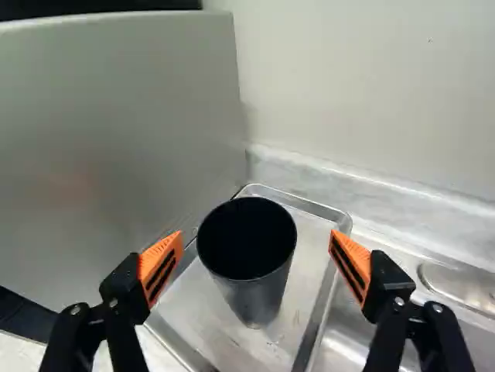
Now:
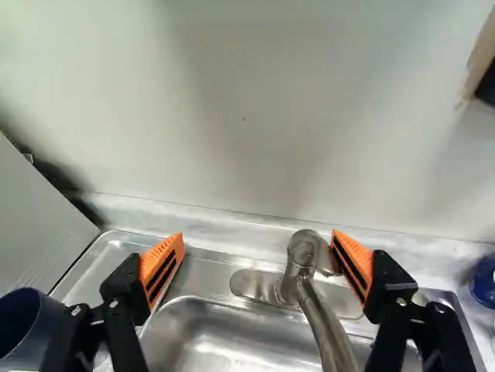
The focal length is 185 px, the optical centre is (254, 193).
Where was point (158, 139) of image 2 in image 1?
[404, 67]
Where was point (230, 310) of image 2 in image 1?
hidden
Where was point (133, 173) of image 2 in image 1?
[321, 117]
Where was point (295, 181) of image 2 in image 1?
out of view
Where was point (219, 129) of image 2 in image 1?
out of view
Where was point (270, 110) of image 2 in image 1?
out of view
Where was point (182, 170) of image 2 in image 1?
[404, 116]
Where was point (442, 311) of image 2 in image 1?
on the gripper
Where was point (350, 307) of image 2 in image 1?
out of view
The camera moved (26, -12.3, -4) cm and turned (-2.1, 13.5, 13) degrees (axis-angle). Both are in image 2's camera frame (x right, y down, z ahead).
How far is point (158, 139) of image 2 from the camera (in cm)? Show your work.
In image 1: (404, 67)
Lens distortion: small
Without the rotation = (404, 67) rotated by (2.1, -13.5, -13) degrees = (318, 51)
Shift in x = 318 - 158 = 160 px
Pixels from centre = 318 - 254 = 64 px
Depth = (focal length · move right - pixels from centre · move ahead) / shift = (185 · 26 - 64 · (-4)) / 160 = (4810 - (-256)) / 160 = 5066 / 160 = 31.7 cm
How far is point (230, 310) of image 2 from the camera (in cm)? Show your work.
In image 1: hidden, so can't triangulate
Depth ≈ 36.7 cm
